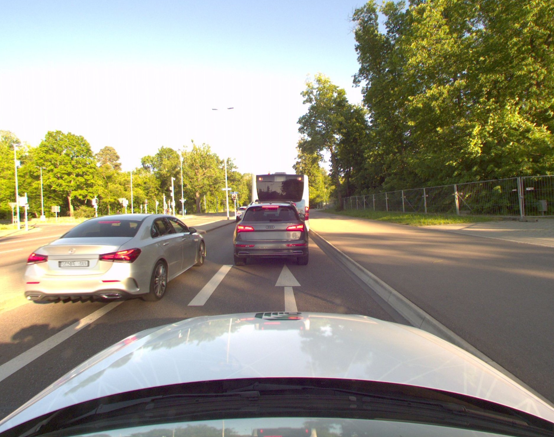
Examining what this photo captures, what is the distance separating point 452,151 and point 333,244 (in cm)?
1618

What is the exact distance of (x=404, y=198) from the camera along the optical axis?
23163 millimetres

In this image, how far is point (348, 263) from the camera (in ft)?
23.1

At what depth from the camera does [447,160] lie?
57.4ft

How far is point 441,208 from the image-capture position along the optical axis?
20438mm

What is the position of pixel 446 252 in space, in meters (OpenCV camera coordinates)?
(4.18, 0.81, 7.16)

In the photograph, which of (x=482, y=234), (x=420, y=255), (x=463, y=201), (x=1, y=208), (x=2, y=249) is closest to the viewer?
(x=420, y=255)

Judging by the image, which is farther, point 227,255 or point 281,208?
point 227,255

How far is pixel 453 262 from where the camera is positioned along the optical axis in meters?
5.98

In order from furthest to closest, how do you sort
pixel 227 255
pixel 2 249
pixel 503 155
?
1. pixel 503 155
2. pixel 2 249
3. pixel 227 255

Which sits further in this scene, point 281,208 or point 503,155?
point 503,155

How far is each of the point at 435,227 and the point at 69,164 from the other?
80.1 m

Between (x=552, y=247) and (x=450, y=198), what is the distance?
1231 cm

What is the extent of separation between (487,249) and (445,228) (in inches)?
222

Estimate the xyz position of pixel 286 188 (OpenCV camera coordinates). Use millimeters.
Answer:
(401, -1314, 12405)

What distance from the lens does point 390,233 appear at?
11768 mm

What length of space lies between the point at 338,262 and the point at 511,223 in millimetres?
10039

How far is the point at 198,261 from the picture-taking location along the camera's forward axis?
7.21 metres

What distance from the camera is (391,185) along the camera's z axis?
27.1m

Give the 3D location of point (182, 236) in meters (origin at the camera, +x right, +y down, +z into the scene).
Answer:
(-2.02, 0.37, 6.06)

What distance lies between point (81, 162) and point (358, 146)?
2626 inches

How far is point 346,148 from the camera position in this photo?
134ft
